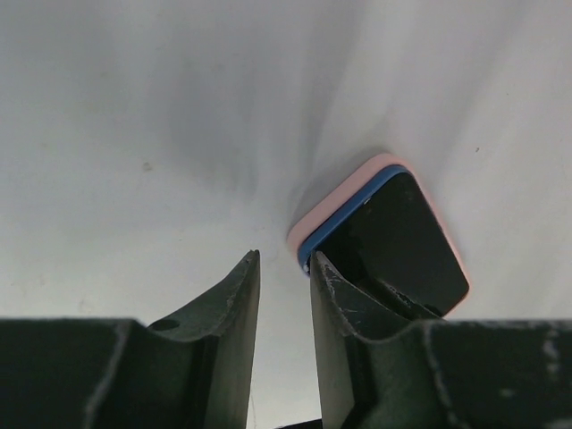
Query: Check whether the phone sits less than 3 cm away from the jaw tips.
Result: Nope
